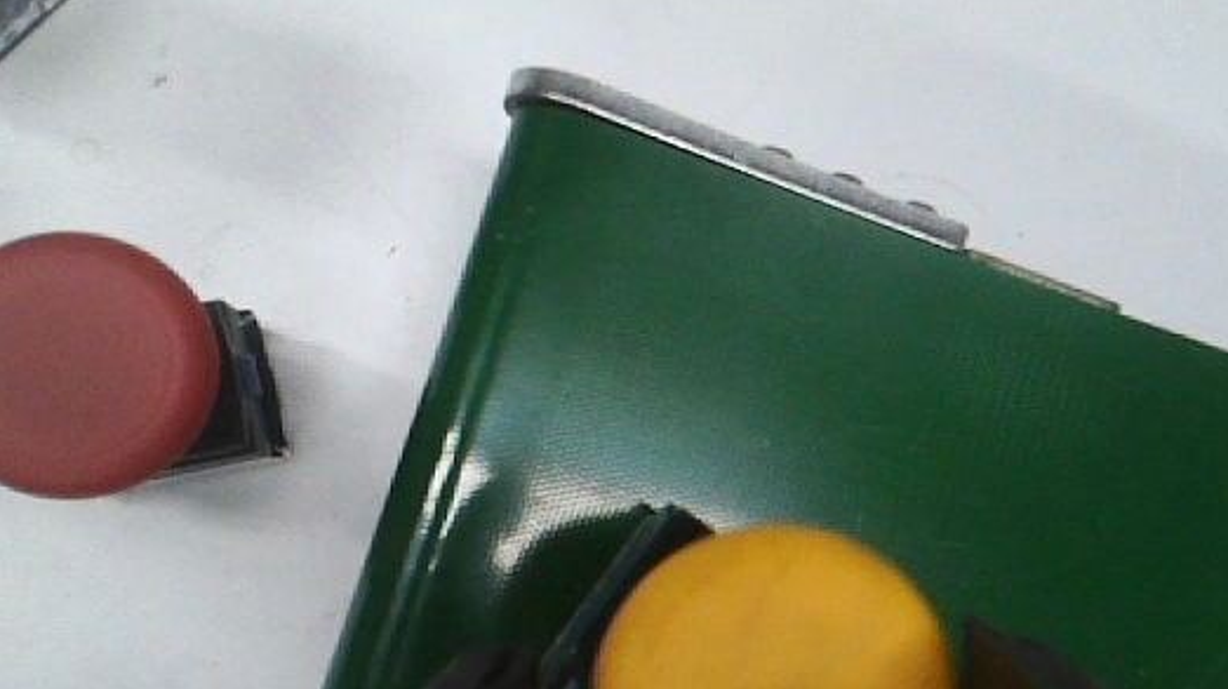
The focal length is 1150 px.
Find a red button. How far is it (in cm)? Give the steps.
Pixel: (107, 356)
Opposite edges: (108, 238), (108, 492)
Size in the image = 492 - 238 = 254 px
Physical size ≈ 3.6 cm
Distance = focal length × physical size / size in the image = 1150 × 3.6 / 254 = 16.3 cm
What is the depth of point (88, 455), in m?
0.163
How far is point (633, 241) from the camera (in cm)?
18.8
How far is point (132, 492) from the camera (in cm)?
23.3
